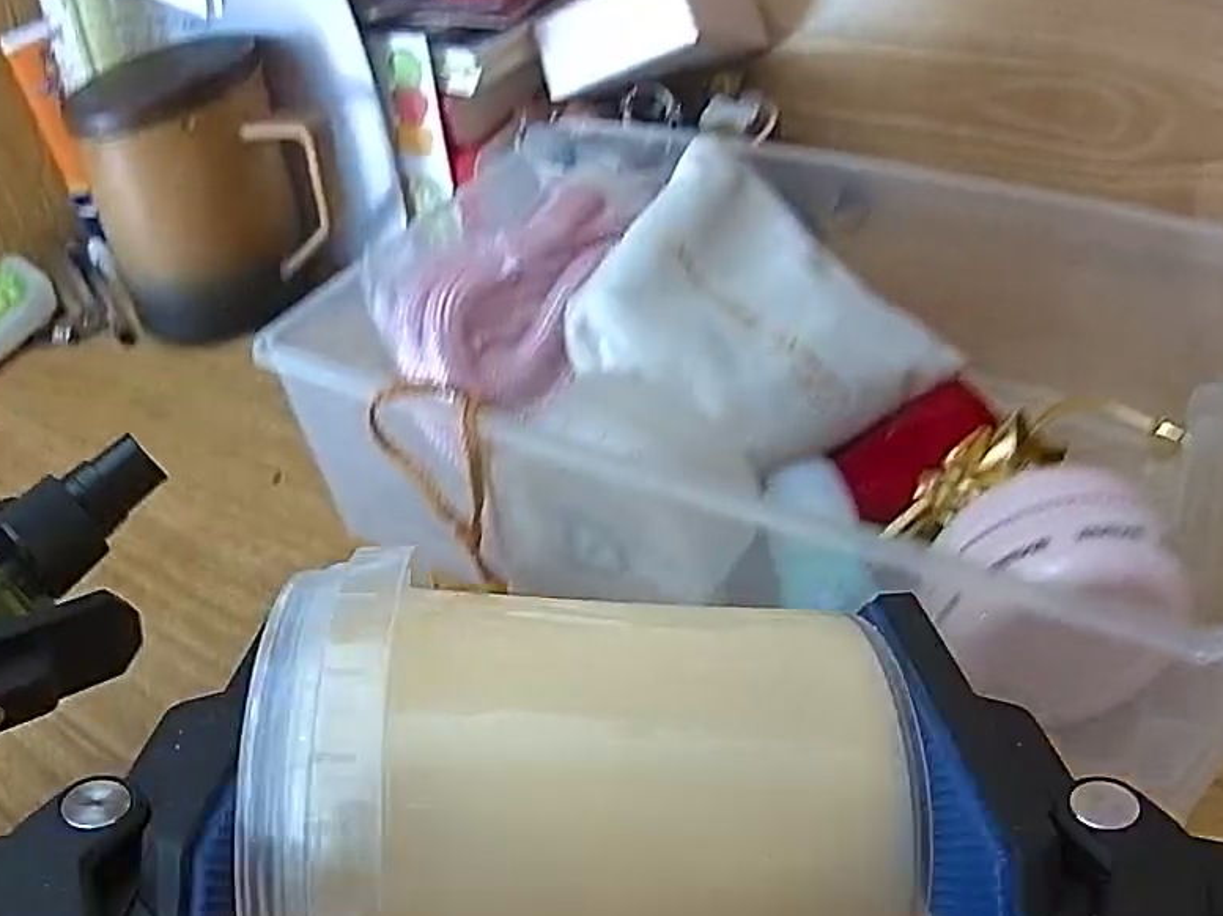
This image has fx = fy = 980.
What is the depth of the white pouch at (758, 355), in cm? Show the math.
Actual size: about 8.8 cm
Edges: (626, 234), (849, 438)
Apparent size = sqrt((849 - 626)^2 + (438 - 234)^2) = 302 px
Distance = focal length * actual size / apparent size = 980 * 8.8 / 302 = 28.6 cm
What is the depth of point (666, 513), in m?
0.200
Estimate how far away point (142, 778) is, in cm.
8.0
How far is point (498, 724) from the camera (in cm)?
8.7
